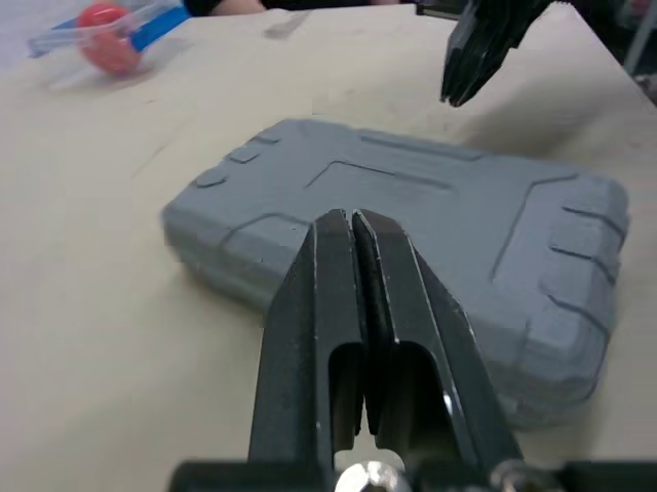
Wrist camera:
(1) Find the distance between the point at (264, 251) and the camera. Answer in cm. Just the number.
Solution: 16.8
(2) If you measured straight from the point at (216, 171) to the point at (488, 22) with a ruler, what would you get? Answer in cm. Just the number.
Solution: 16.9
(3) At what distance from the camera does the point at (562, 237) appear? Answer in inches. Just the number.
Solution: 5.8
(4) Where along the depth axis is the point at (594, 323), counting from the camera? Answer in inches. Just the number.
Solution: 4.9
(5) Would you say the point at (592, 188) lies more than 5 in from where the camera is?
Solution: yes
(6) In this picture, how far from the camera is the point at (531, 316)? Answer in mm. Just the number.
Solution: 123
